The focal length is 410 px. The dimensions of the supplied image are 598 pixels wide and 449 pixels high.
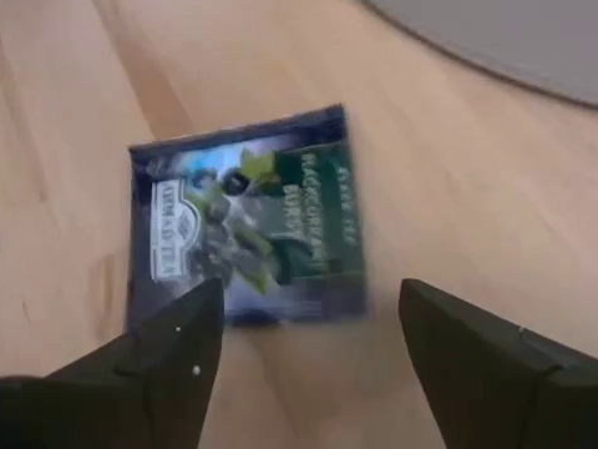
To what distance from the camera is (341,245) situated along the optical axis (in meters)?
0.120

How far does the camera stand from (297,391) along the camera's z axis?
115 mm

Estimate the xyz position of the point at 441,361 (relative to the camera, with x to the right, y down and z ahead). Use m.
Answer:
(0.030, 0.029, 0.086)

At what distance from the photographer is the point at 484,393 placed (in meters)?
0.073

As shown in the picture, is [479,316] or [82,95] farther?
[82,95]

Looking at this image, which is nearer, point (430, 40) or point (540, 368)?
point (540, 368)

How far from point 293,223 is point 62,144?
0.104 m

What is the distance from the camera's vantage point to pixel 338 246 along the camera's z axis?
0.120 meters

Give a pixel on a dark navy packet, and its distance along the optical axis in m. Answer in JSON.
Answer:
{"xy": [244, 218], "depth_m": 0.128}

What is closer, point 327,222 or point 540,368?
point 540,368

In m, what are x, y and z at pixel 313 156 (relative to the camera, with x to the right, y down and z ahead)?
(0.004, -0.022, 0.129)

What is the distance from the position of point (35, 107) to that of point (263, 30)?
0.102m

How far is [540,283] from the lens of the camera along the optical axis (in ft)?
0.363

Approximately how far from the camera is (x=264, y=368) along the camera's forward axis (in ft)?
0.388

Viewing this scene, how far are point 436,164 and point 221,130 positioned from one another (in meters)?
0.073

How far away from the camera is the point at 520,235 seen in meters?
0.115

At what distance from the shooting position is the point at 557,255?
0.367ft

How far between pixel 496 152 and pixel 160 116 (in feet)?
0.383
